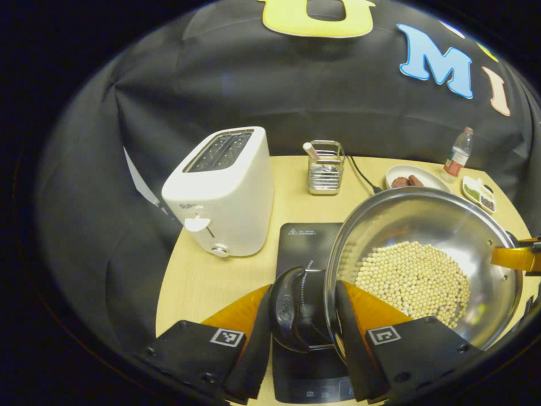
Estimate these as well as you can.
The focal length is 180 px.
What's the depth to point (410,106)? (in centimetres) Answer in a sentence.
The range from the camera to point (410,106) is 35.4 cm.
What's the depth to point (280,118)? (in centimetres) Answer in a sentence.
The range from the camera to point (280,118) is 46.5 cm.
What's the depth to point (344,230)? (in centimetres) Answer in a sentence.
The range from the camera to point (344,230) is 15.2 cm.
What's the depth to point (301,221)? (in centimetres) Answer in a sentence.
The range from the camera to point (301,221) is 36.1 cm.
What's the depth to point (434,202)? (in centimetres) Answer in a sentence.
The range from the camera to point (434,202) is 17.1 cm.
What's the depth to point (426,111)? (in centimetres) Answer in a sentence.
The range from the camera to point (426,111) is 34.4 cm.
